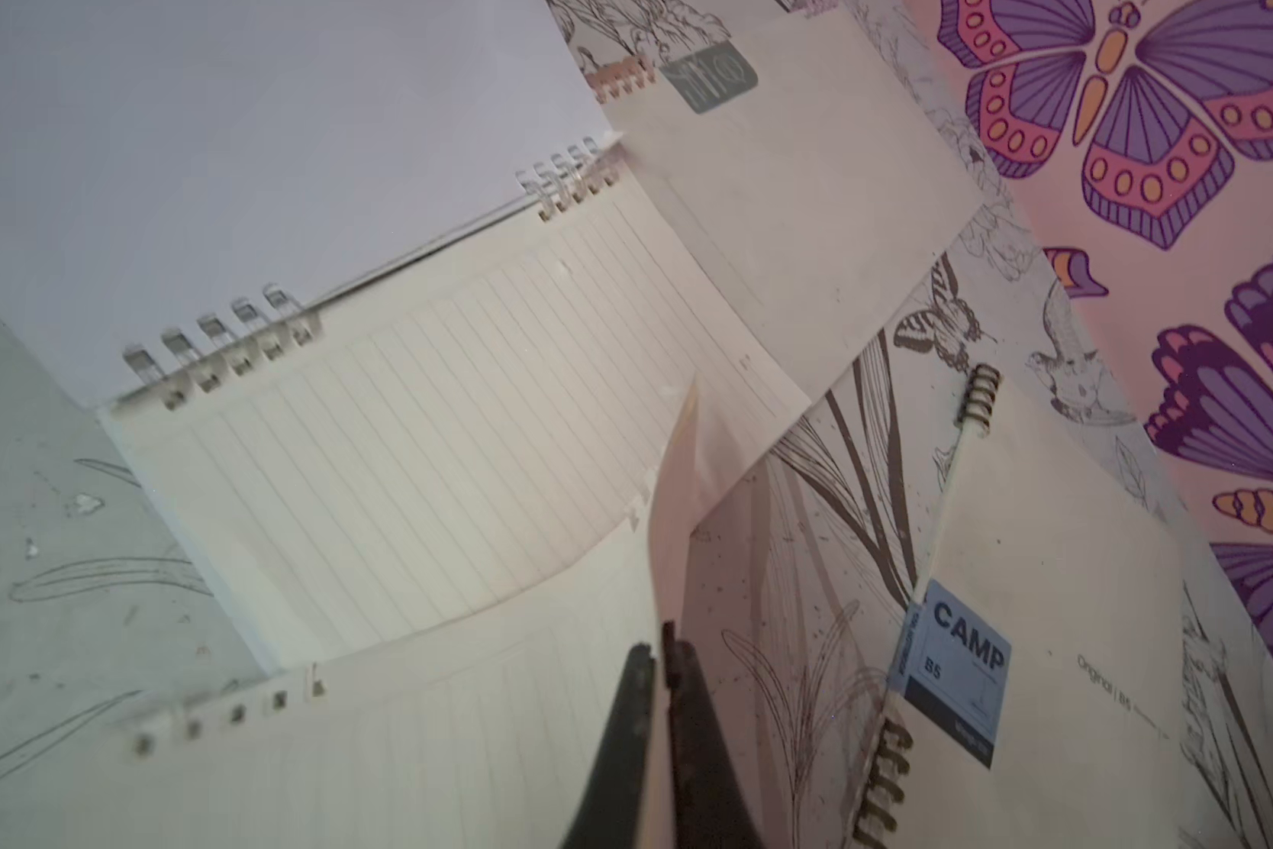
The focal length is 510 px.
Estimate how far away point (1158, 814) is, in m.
0.27
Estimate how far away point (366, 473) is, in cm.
17.3
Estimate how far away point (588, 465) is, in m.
0.20
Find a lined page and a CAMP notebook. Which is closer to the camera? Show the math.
Lined page: pixel (384, 481), depth ≈ 17.4 cm
CAMP notebook: pixel (1025, 748), depth ≈ 24.9 cm
Comparison: 17.4 < 24.9
Closer to the camera: lined page
